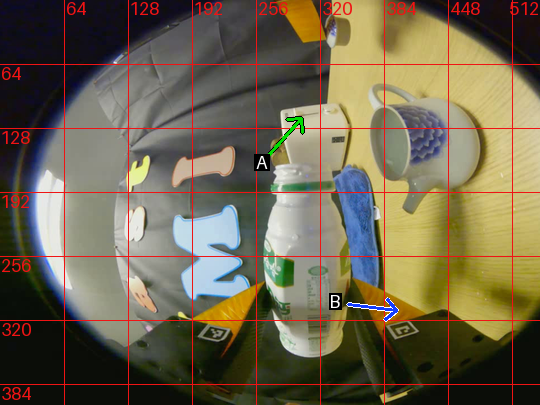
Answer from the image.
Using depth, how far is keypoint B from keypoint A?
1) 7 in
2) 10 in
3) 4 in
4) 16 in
4
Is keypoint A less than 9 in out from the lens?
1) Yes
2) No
2
